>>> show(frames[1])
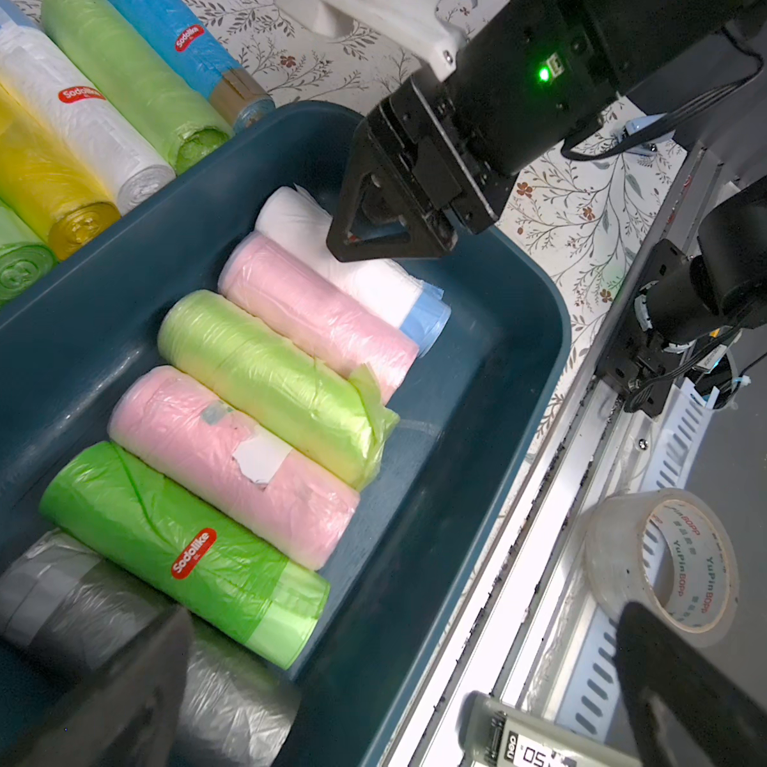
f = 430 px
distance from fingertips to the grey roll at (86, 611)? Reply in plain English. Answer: Approximately 0.180 m.
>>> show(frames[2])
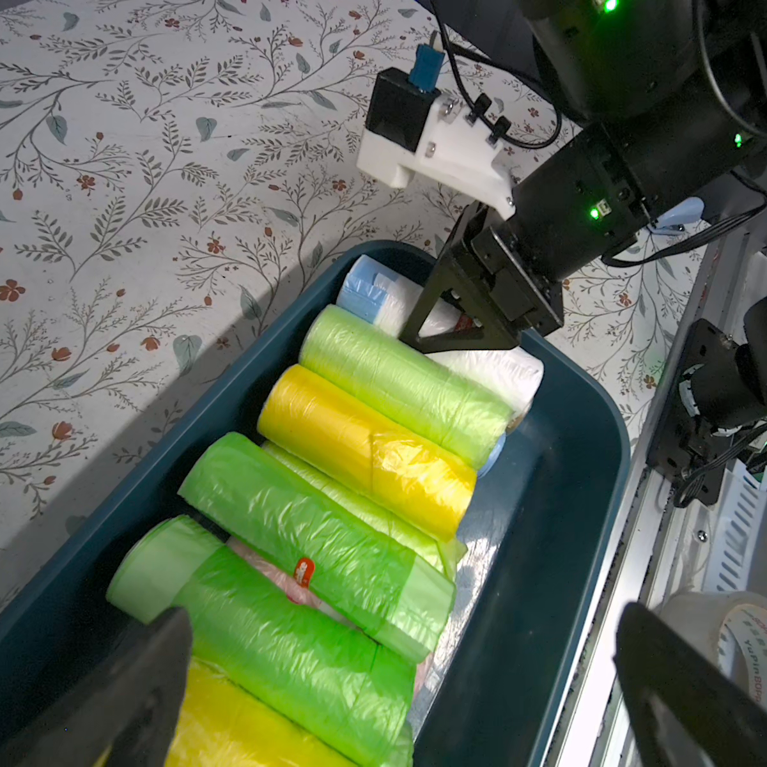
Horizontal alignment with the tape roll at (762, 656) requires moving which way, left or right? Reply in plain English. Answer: Right, that's it.
